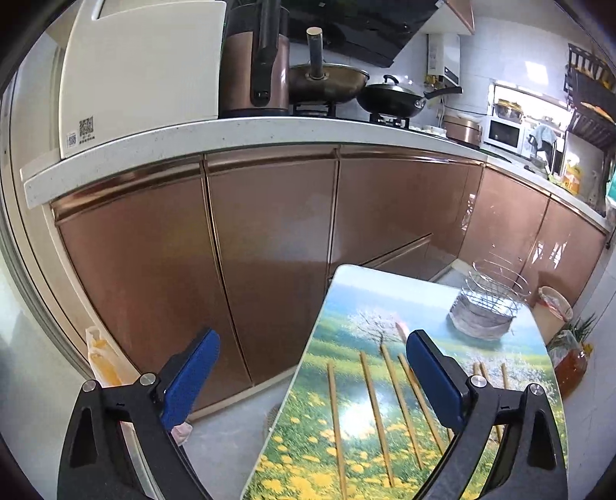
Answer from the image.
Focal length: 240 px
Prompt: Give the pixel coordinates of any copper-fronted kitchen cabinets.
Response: <270, 250>

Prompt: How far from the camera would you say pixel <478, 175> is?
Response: 101.5 cm

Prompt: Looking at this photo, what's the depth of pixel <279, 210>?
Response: 42.3 cm

